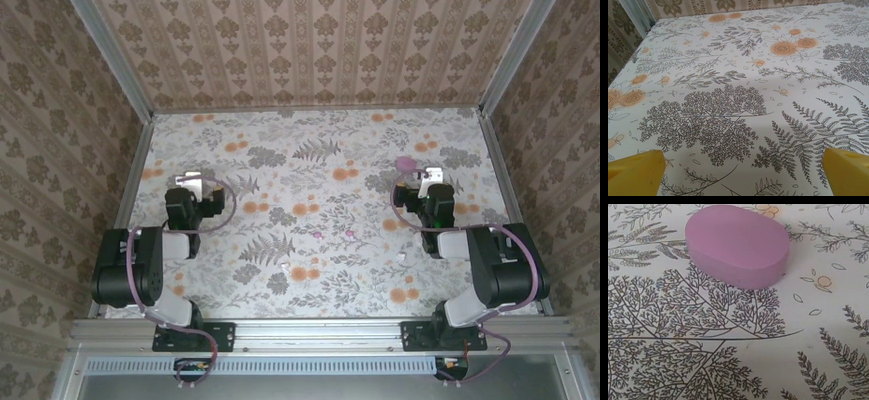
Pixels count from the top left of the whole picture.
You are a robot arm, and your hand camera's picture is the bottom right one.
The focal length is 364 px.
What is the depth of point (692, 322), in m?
0.190
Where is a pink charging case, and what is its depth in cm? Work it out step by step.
Position in the image: (737, 244)
Opposite edges: (686, 226), (786, 265)
Apparent span = sqrt((786 - 686)^2 + (265 - 226)^2) = 107 px
True span: about 5.9 cm
Depth = focal length * true span / apparent span = 364 * 5.9 / 107 = 20.1 cm
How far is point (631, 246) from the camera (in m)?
0.226
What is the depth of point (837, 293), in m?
0.200
